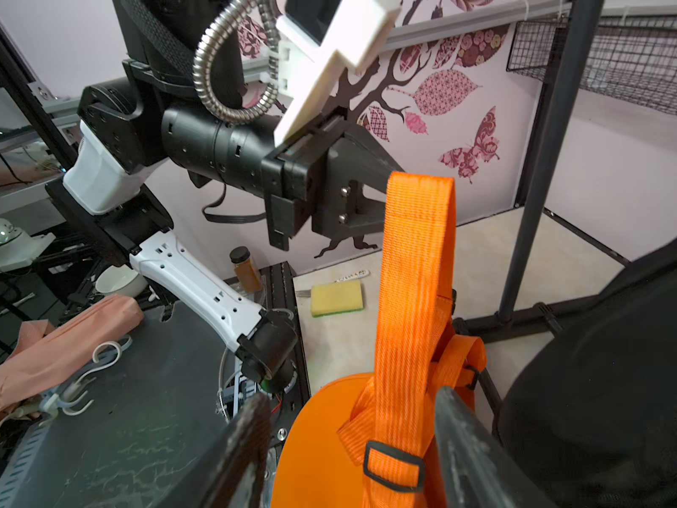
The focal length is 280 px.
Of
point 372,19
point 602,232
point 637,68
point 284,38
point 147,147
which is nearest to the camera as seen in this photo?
point 372,19

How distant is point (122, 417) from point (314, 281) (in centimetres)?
42.9

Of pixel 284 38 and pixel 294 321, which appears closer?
pixel 284 38

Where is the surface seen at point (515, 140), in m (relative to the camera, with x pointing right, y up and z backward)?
(0.474, 0.284, -0.730)

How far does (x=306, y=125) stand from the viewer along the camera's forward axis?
0.603 feet

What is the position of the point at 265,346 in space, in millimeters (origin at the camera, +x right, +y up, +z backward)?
(-107, -125, -428)

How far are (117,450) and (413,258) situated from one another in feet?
1.99

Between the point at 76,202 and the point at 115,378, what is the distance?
404mm

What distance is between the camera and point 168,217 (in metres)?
0.45

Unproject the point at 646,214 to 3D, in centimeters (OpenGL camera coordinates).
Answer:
(64.3, 7.7, -56.0)

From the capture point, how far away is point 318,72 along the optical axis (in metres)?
0.15

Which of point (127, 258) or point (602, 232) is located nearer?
point (127, 258)

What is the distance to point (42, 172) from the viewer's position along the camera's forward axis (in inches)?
24.07

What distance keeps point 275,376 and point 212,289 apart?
0.16 meters

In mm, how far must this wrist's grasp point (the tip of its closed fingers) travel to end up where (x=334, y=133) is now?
156

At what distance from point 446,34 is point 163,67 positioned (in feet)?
1.84

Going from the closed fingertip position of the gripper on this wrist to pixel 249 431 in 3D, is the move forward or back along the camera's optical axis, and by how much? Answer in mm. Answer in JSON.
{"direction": "back", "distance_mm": 21}

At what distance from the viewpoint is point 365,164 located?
176 mm

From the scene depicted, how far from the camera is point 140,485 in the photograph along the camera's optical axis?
45.8cm

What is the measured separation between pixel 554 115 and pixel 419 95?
363 millimetres

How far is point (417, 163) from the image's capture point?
0.71 metres

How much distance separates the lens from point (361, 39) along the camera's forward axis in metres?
0.13

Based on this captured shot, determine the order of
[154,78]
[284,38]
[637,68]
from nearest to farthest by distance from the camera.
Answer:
1. [284,38]
2. [154,78]
3. [637,68]

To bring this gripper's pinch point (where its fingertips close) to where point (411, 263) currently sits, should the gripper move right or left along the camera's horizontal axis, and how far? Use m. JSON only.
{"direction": "right", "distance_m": 0.040}

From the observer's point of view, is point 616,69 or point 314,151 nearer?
point 314,151

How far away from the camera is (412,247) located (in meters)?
0.17

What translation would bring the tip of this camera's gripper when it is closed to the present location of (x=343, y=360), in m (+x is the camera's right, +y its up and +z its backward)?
(0.005, -0.140, -0.450)
